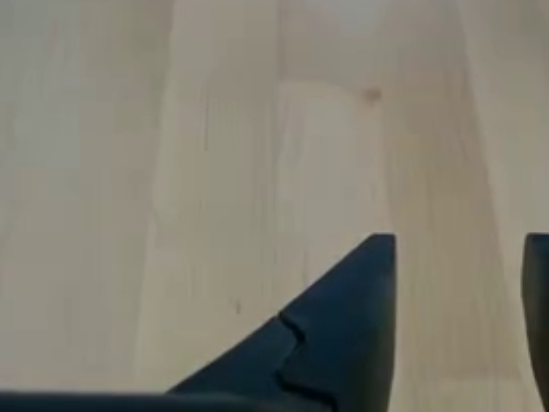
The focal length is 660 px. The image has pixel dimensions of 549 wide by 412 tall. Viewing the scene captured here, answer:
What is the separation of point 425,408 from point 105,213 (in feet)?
0.456

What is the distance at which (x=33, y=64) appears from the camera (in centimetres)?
28.7

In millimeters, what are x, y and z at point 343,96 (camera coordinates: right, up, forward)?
(32, 50, 299)

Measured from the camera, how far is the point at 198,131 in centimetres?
28.2

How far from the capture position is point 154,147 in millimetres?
276

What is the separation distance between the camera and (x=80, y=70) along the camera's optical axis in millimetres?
289

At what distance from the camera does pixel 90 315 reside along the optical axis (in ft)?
0.800

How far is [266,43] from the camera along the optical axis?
30.8 cm

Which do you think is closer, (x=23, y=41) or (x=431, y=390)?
(x=431, y=390)

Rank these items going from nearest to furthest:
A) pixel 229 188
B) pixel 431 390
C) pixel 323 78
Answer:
pixel 431 390, pixel 229 188, pixel 323 78

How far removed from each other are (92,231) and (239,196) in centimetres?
5.6

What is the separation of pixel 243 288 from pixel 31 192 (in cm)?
8.6

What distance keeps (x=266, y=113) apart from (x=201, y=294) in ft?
0.280

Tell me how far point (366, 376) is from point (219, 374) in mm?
19

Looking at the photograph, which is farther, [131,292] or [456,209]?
[456,209]

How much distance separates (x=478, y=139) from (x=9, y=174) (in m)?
0.197

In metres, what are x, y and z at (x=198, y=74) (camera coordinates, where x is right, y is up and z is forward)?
(-0.032, 0.058, 0.295)

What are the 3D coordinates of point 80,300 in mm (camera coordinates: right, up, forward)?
(-66, -32, 246)

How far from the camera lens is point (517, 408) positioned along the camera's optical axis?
0.804ft

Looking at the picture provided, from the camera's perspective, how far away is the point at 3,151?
0.877 feet

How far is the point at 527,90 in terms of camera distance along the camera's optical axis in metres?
0.317

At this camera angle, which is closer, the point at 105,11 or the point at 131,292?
the point at 131,292

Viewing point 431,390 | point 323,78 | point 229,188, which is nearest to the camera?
point 431,390
